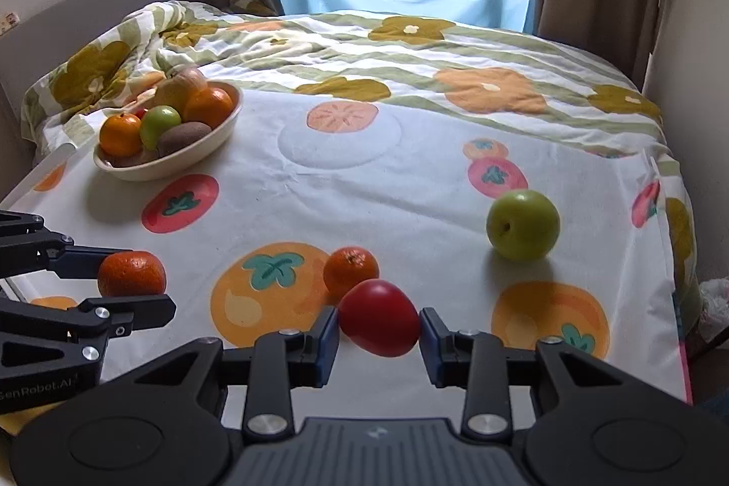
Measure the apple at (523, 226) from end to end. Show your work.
True span ≈ 5.1 cm
Endpoints: (523, 189), (523, 261)
Span in the image = 261 − 189 = 72 px
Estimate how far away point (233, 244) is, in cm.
29.0
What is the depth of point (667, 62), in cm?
89.9
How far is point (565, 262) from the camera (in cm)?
26.7
